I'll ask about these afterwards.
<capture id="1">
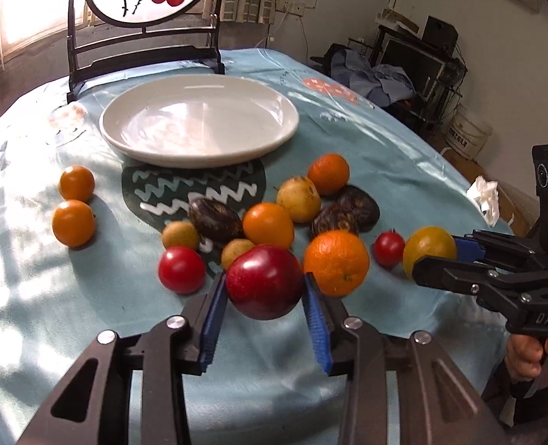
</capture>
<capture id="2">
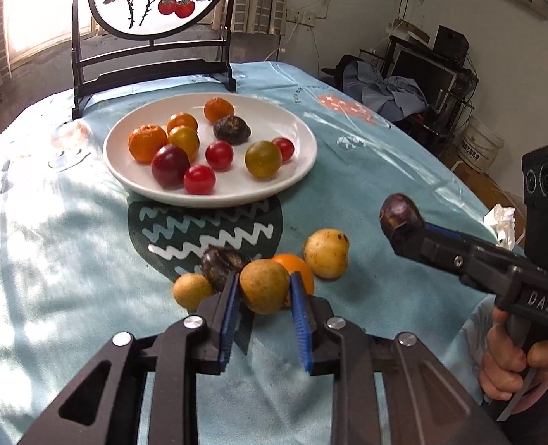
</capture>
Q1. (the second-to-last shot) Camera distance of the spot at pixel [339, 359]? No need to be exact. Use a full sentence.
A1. From the lens, the spot at pixel [339, 359] is about 7 centimeters away.

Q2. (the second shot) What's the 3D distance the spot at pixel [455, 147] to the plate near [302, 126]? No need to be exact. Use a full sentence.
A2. The straight-line distance between the spot at pixel [455, 147] and the plate near [302, 126] is 132 centimeters.

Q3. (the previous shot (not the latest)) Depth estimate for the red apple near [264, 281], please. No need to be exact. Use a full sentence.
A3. Seen from the camera, the red apple near [264, 281] lies at a depth of 10 centimeters.

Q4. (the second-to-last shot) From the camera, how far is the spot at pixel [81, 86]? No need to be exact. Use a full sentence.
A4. The camera is separated from the spot at pixel [81, 86] by 34 centimeters.

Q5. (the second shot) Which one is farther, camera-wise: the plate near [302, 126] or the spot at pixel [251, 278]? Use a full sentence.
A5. Ranking the plate near [302, 126] and the spot at pixel [251, 278] by depth, the farther comes out as the plate near [302, 126].

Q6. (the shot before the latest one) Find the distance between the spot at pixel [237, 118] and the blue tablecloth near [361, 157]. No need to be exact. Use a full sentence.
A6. Taking depth into account, the spot at pixel [237, 118] and the blue tablecloth near [361, 157] are 18 centimeters apart.

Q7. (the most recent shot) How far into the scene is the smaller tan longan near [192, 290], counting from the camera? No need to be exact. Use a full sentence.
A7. Seen from the camera, the smaller tan longan near [192, 290] lies at a depth of 14 centimeters.

